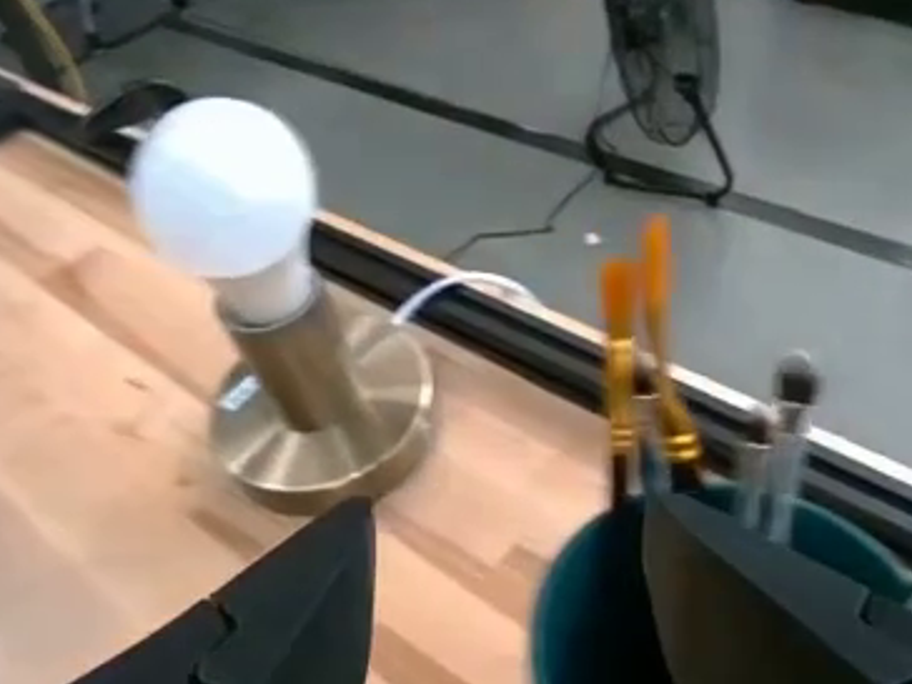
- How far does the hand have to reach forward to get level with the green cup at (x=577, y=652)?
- Still 5.6 cm.
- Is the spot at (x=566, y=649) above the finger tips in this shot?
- No.
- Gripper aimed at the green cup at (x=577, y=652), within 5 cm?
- no
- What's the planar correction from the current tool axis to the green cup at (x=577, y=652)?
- It's 1.9 cm to the right and 6.7 cm down.
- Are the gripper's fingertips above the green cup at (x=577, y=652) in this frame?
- Yes.
